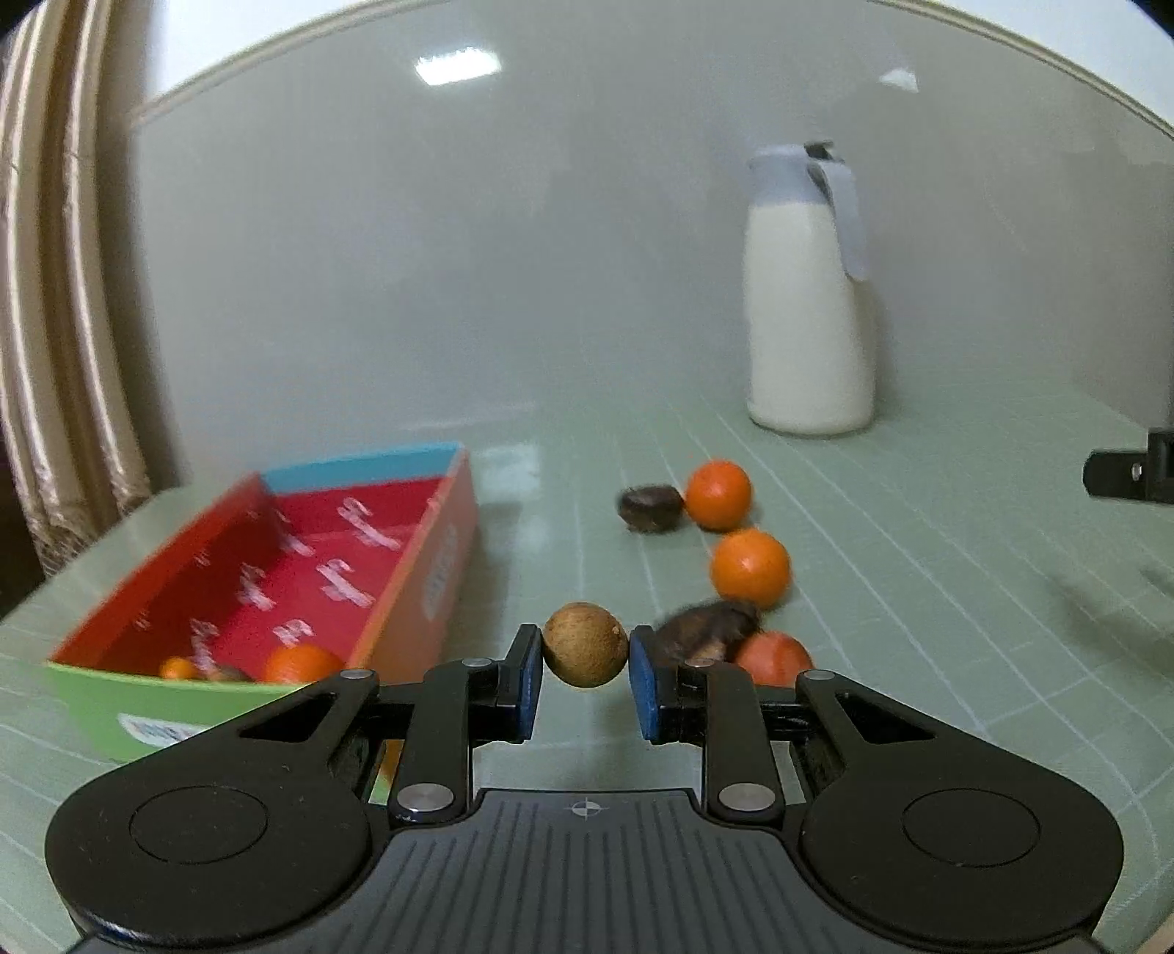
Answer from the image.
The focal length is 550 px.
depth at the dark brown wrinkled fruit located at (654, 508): 317 mm
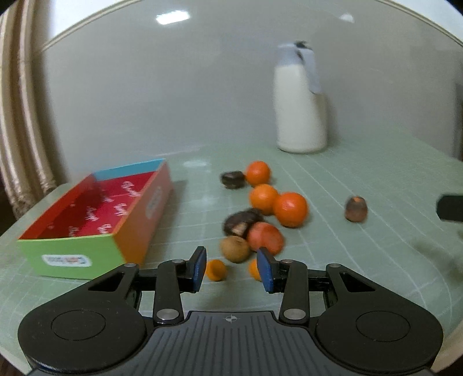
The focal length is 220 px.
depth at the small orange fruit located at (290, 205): 224 mm
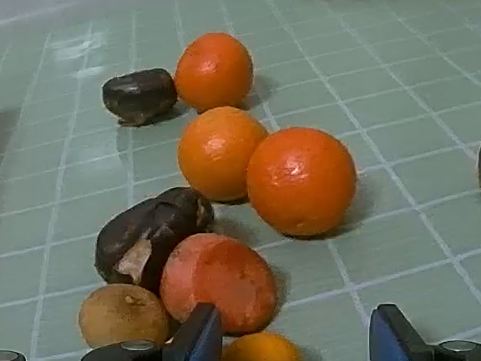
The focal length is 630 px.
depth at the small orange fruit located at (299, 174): 212 mm
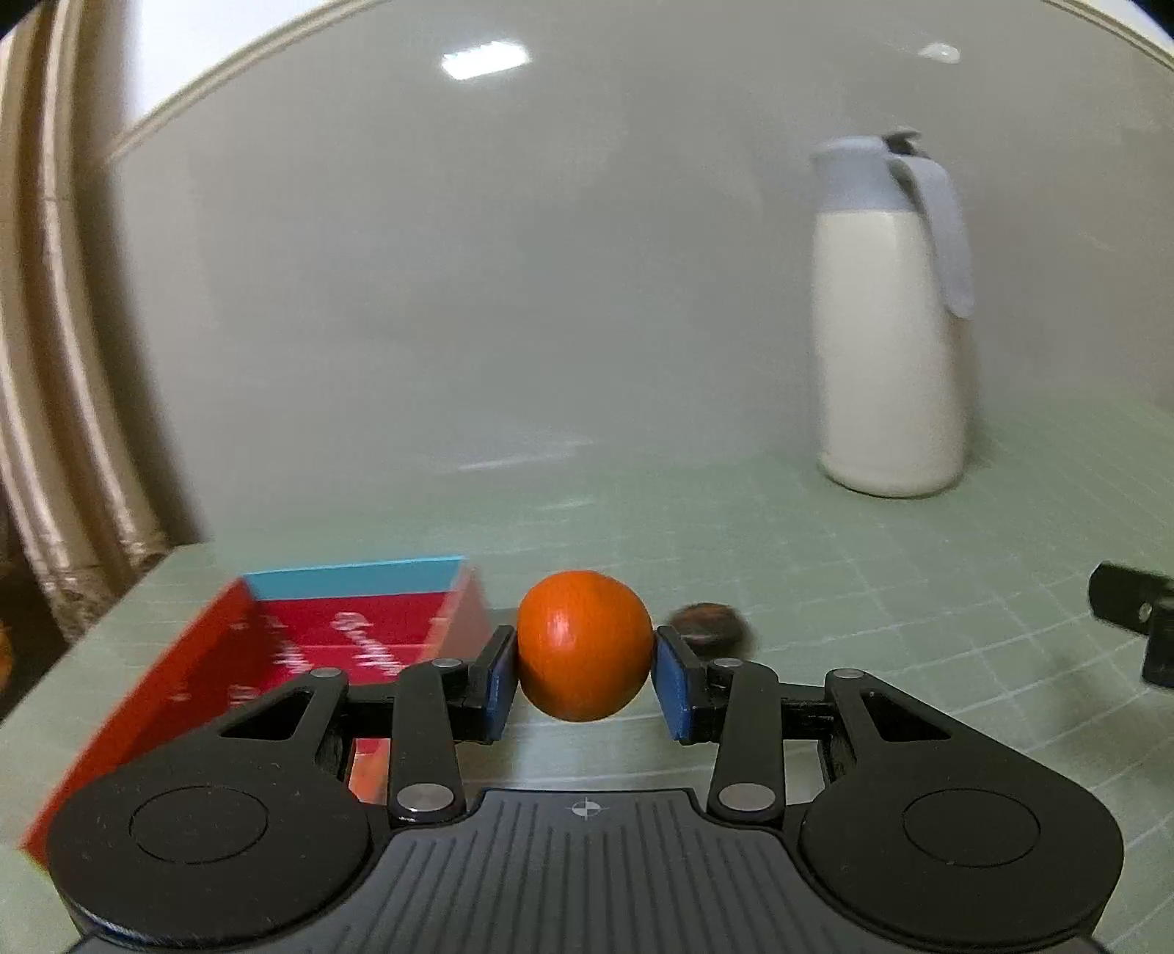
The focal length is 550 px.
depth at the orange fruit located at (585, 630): 128 mm
